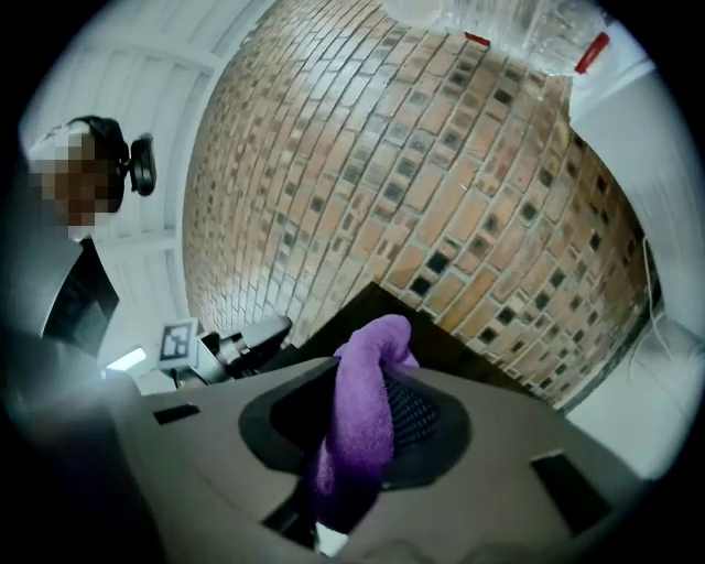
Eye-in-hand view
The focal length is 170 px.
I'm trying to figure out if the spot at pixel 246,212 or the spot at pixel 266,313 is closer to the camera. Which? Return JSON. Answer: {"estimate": "spot at pixel 246,212"}
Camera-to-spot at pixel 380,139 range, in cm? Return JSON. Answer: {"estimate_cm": 34.6}
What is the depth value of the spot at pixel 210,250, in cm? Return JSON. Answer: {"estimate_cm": 77.1}
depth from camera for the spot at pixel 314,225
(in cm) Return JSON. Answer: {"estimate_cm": 48.1}
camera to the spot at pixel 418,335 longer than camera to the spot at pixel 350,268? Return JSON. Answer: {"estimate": false}
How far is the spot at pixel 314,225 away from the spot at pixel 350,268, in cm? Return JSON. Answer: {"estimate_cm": 17.1}
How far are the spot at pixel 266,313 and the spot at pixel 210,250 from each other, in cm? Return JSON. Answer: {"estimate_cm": 53.0}
